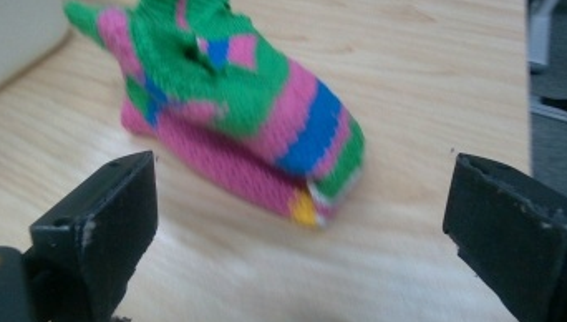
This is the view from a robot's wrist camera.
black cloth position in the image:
Not found
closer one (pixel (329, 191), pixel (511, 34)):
Pixel (329, 191)
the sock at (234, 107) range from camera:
13.1 cm
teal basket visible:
No
